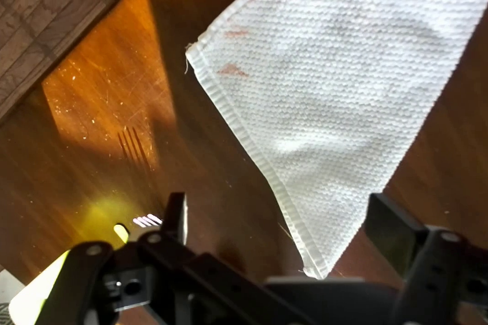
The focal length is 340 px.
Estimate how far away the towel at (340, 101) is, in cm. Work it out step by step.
Real size ~ 18.9 cm
Edges: (213, 22), (411, 145)
Apparent size = sqrt((411 - 213)**2 + (145 - 22)**2) = 233 px
Depth = focal length * real size / apparent size = 340 * 18.9 / 233 = 27.6 cm
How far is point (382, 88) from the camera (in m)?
0.263
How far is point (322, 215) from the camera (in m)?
0.321
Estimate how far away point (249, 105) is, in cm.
29.0
